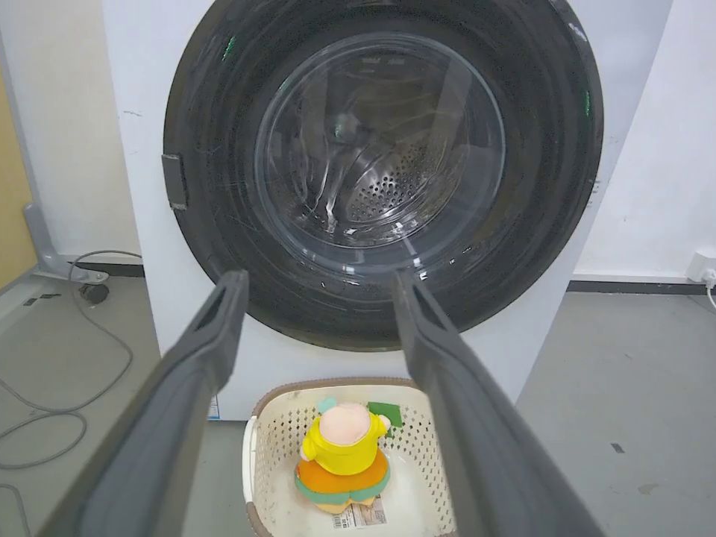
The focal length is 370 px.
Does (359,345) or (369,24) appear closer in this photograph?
(369,24)

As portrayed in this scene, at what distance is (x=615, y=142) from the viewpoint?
459mm

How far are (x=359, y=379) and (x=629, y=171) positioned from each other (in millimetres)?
987

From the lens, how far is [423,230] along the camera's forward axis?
1.752ft

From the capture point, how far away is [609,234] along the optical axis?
1.142 metres

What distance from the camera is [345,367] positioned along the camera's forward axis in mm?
599

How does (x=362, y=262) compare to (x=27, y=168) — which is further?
(x=27, y=168)

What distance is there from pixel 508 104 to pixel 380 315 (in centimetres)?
30.6

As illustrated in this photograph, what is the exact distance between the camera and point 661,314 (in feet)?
3.787

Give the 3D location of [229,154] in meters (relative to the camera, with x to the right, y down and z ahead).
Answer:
(-0.151, -0.134, 0.413)

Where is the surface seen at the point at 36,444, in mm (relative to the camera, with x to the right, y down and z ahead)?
(-566, 313, 588)

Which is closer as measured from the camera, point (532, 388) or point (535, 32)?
point (535, 32)

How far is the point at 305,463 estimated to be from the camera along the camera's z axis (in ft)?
1.838

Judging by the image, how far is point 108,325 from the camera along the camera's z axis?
34.40 inches

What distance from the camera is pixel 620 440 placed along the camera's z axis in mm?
737

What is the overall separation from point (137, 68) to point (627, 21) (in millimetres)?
540

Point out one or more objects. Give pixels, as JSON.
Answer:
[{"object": "glass", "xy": [376, 149]}]

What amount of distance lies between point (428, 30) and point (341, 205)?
0.767 ft
